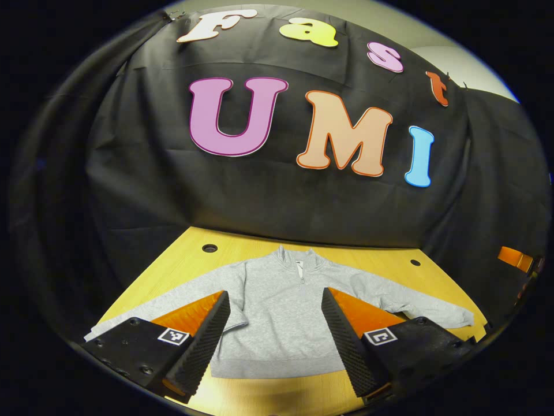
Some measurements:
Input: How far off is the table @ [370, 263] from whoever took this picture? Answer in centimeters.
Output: Maybe 58 cm.
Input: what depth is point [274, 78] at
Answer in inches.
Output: About 17 in.
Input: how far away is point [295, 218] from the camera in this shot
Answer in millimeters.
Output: About 638 mm from the camera.
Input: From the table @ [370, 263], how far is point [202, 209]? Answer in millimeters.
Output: Roughly 653 mm in a straight line.
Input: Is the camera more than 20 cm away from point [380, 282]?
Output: Yes
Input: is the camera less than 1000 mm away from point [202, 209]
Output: Yes
